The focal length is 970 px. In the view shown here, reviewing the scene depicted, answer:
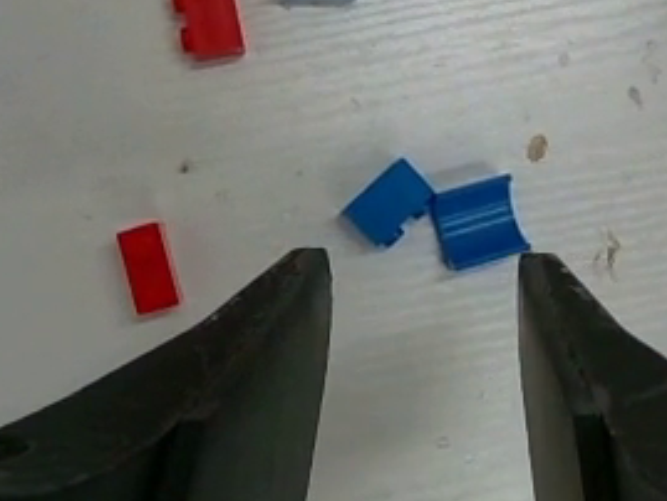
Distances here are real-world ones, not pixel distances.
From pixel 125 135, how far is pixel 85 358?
1.67 inches

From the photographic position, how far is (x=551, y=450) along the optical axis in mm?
106

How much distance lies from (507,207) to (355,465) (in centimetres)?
5.9

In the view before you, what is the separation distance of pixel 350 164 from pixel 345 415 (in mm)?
49

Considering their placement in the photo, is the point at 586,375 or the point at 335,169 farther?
the point at 335,169

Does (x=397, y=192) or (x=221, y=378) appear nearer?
(x=221, y=378)

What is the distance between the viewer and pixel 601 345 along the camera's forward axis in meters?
0.10

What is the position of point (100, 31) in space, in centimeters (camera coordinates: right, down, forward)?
(-4.4, -4.2, 19.1)

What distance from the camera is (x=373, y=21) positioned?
0.636ft

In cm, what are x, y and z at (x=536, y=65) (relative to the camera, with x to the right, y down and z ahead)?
(4.2, -3.8, 19.6)

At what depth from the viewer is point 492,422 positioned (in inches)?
7.74

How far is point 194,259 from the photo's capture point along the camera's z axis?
19.2 centimetres

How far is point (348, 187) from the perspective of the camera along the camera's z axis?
0.637 ft

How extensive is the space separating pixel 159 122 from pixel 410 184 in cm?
5.0

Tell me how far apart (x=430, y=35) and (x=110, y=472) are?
0.14 metres

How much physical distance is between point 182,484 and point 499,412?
126 millimetres

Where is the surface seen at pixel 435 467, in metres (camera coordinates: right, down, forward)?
(0.021, 0.043, 0.196)

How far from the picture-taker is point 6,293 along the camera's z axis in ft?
0.62

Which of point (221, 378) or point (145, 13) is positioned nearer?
point (221, 378)

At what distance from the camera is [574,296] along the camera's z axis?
0.388ft

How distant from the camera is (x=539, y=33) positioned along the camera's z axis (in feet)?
0.64
